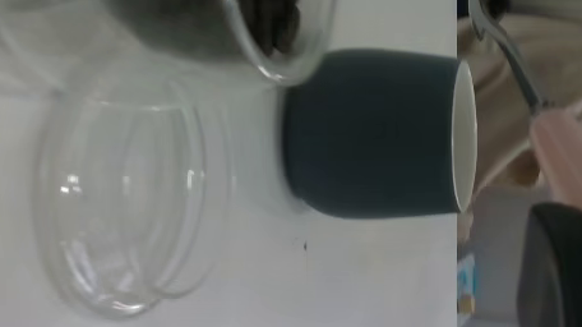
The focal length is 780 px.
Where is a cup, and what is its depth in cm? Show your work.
Location: (380, 132)
Edge pixels: (379, 50), (379, 217)
Size in pixels = 217 - 50 = 167 px
Actual size ≈ 8.6 cm
Depth = focal length * actual size / size in pixels = 780 * 8.6 / 167 = 40.2 cm
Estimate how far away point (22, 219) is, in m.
0.23
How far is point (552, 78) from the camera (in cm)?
122.3
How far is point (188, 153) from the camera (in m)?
0.31
